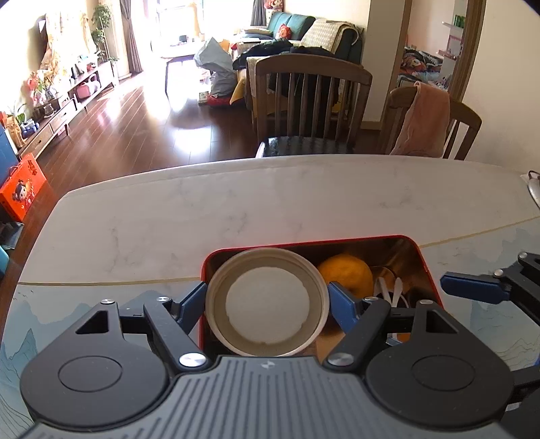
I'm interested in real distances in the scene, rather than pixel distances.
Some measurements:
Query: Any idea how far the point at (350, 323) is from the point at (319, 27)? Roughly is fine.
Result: Roughly 87 inches
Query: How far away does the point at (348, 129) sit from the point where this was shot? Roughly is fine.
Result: Roughly 39 inches
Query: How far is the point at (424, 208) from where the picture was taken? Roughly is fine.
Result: Roughly 12 inches
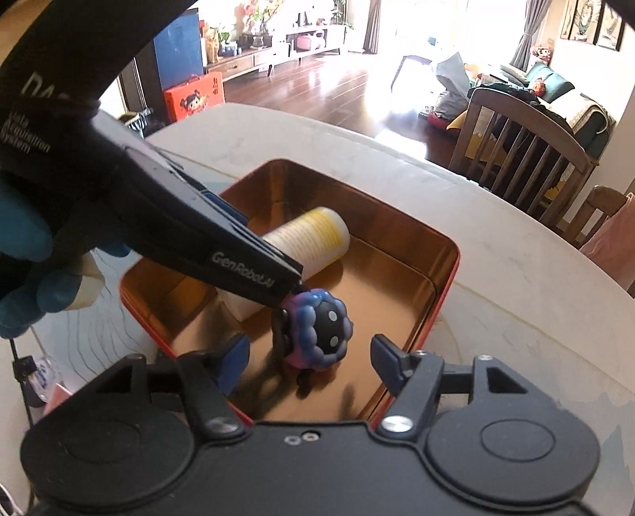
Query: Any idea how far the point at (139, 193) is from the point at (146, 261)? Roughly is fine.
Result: Roughly 5 inches
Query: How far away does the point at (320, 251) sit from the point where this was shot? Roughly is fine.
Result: Roughly 9 inches
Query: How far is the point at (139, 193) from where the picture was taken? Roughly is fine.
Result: Roughly 3 inches
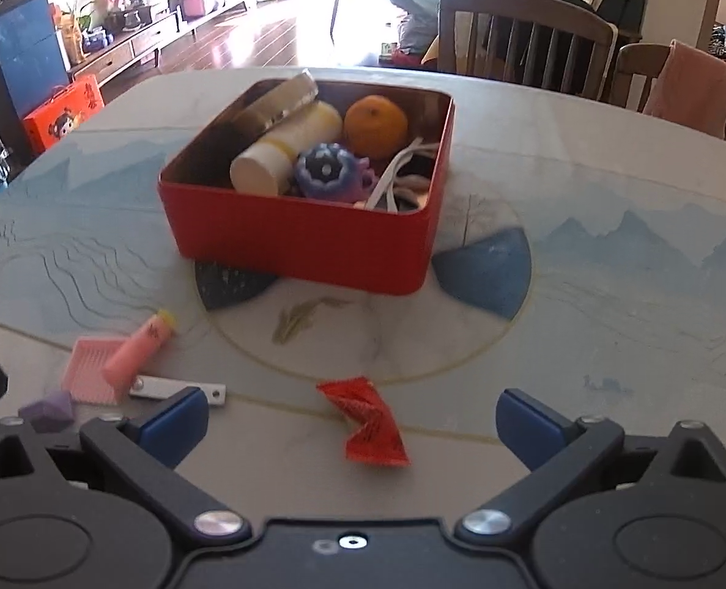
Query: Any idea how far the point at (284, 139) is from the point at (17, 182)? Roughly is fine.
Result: Roughly 14 inches
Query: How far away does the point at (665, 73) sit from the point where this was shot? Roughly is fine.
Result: Roughly 27 inches
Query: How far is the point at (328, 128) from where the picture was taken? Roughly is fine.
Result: Roughly 14 inches
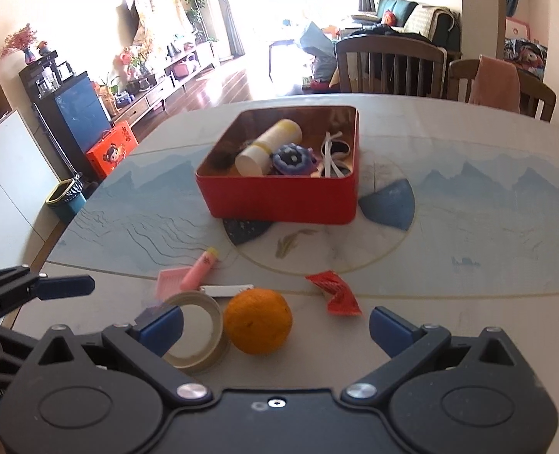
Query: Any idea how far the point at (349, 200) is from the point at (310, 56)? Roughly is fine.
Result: Roughly 104 inches
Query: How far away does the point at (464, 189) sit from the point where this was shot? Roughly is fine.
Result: Roughly 12 inches
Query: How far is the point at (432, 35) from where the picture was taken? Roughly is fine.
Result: Roughly 55 inches
